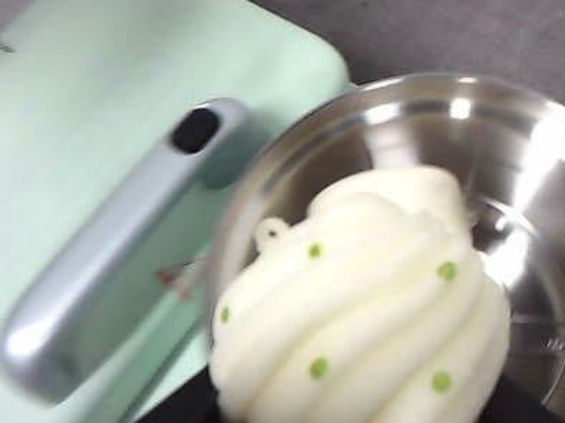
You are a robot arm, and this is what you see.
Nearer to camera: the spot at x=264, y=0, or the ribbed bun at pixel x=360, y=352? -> The ribbed bun at pixel x=360, y=352 is nearer the lens.
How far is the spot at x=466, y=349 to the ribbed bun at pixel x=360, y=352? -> That's roughly 17 millimetres.
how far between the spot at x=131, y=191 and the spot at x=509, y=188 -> About 147 millimetres apart.
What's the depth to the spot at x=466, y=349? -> Looks like 95 millimetres.
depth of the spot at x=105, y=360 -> About 272 millimetres from the camera.
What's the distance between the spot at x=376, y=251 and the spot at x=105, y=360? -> Estimated: 201 millimetres.
